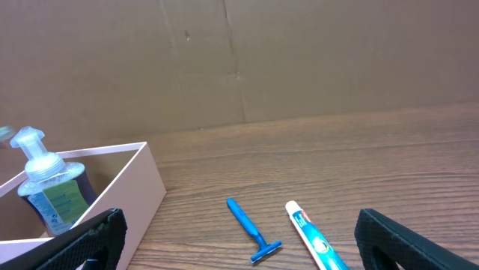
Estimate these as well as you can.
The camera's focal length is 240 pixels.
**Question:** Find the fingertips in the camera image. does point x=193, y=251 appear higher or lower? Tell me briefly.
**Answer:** Point x=193, y=251 is lower in the camera image.

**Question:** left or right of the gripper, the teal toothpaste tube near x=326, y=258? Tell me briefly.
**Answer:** My answer: right.

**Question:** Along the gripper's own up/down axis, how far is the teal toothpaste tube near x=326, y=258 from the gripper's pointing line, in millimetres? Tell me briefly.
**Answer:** About 150mm down.

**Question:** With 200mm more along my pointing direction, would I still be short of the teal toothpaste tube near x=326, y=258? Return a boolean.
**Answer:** False

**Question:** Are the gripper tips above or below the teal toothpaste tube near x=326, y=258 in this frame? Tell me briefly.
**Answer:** The gripper tips appear above the teal toothpaste tube near x=326, y=258 in the frame.

